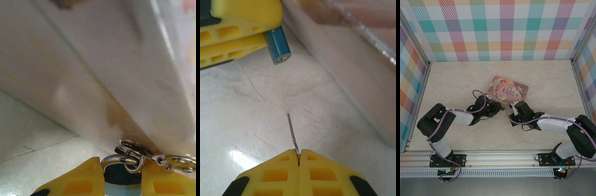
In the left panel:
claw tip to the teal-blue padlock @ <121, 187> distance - 0.9 centimetres
